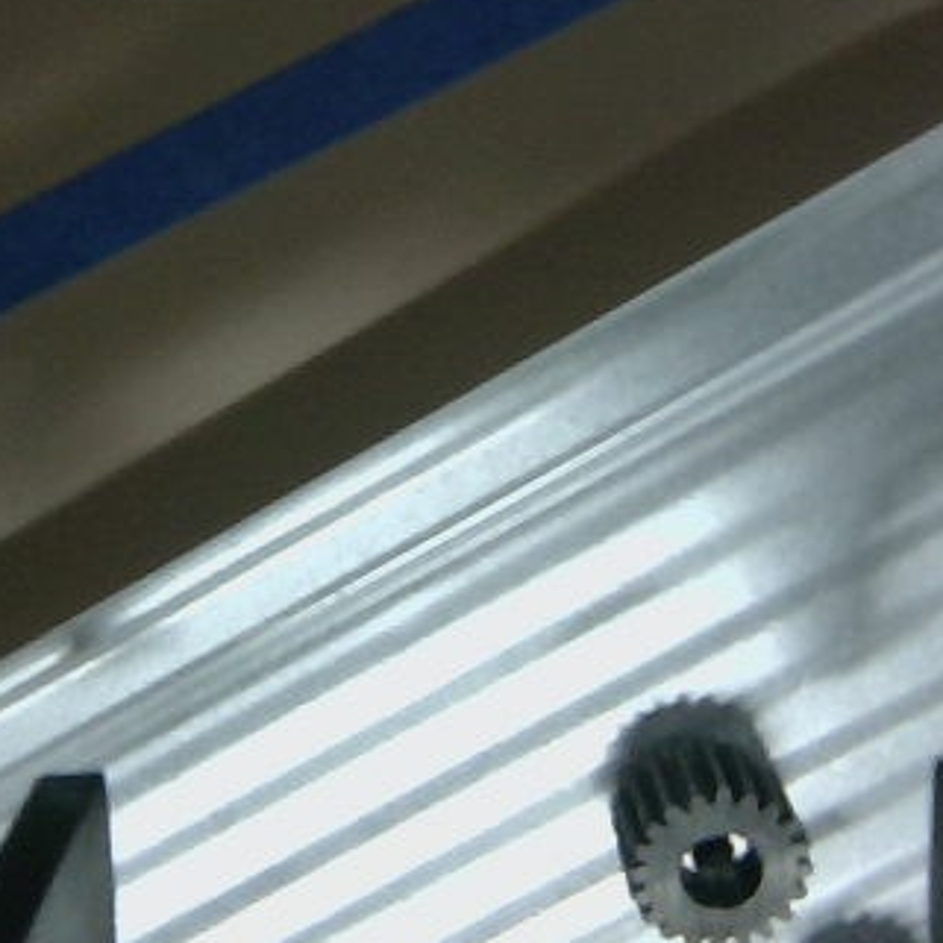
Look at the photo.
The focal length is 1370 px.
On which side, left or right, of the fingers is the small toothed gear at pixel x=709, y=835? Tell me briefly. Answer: The small toothed gear at pixel x=709, y=835? right.
